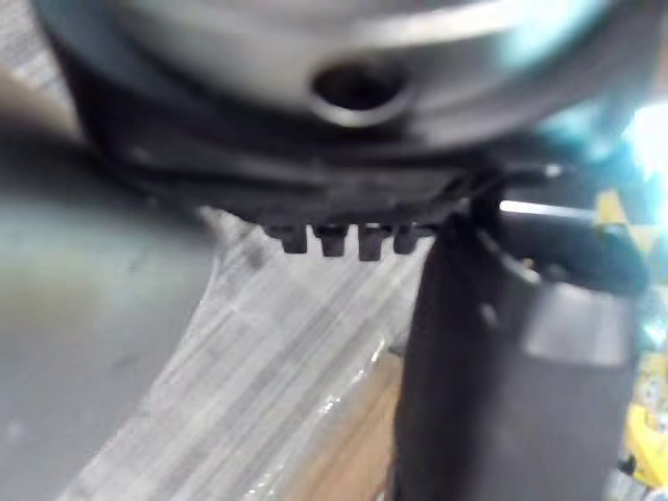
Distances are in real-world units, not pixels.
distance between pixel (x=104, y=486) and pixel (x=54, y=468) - 75.5 cm.
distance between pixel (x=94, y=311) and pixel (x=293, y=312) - 63.1 cm.
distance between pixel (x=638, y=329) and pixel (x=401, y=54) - 4.8 cm.
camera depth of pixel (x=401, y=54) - 3.9 cm.
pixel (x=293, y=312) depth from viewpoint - 68.9 cm.
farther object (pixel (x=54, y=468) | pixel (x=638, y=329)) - Pixel (x=54, y=468).
